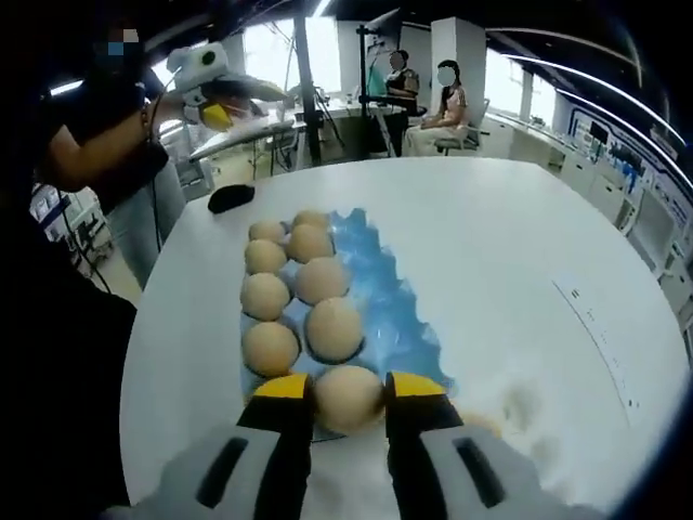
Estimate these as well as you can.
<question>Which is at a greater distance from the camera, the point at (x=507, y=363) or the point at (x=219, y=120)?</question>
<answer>The point at (x=219, y=120).</answer>
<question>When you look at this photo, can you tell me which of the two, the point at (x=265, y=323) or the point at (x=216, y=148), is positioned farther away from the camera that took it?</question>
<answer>The point at (x=216, y=148).</answer>
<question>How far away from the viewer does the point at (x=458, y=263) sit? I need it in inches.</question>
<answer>9.9 in.</answer>
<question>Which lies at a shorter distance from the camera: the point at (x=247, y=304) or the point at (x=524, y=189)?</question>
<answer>The point at (x=247, y=304).</answer>
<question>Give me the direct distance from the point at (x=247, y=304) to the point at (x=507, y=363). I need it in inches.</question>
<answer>9.1 in.</answer>
